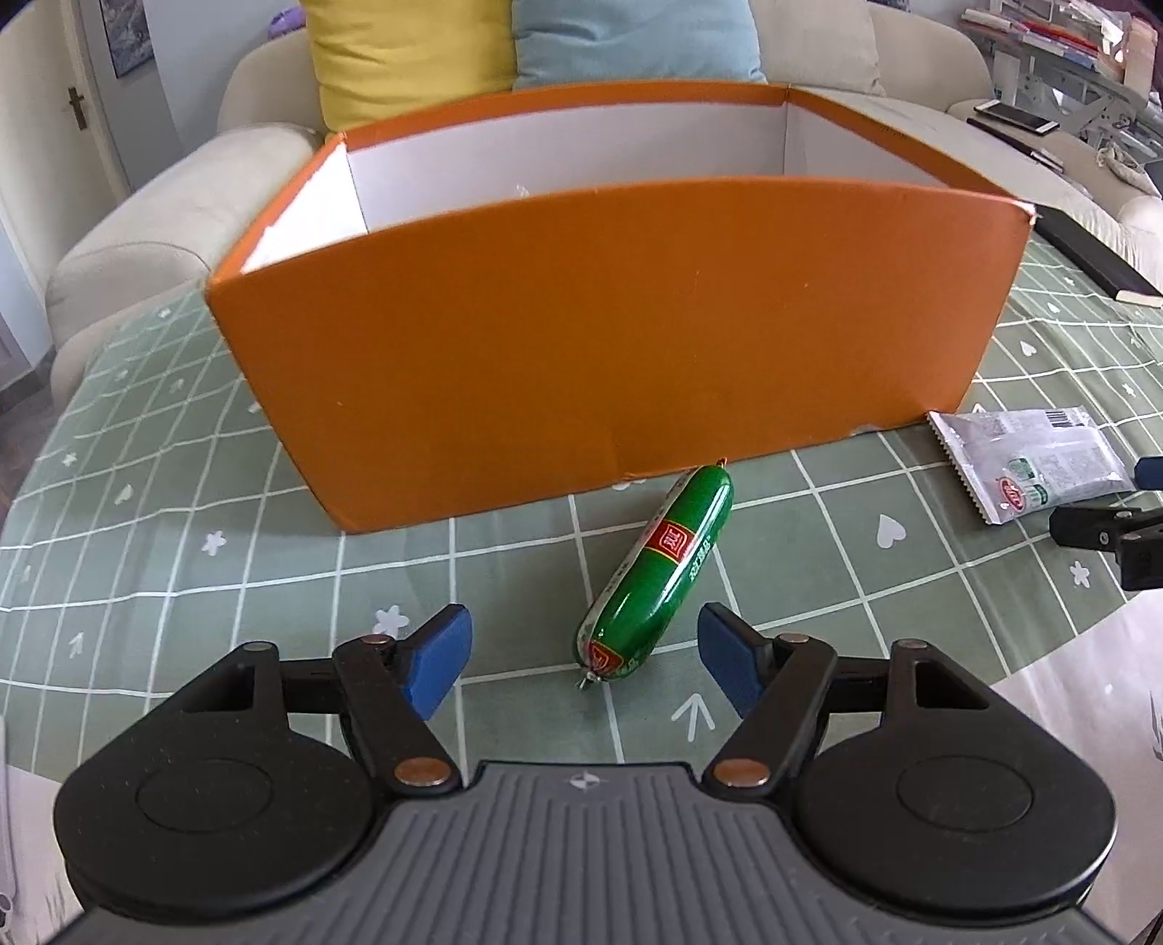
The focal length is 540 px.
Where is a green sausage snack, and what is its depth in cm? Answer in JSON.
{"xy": [657, 571], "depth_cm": 16.1}
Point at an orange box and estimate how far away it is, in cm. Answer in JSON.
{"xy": [617, 342], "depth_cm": 15.8}
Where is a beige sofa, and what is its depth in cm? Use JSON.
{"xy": [182, 211], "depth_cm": 48.5}
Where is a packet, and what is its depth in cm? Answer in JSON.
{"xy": [1031, 461], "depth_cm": 18.9}
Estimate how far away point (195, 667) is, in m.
0.167
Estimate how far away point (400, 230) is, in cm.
11.8
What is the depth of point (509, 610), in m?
0.180
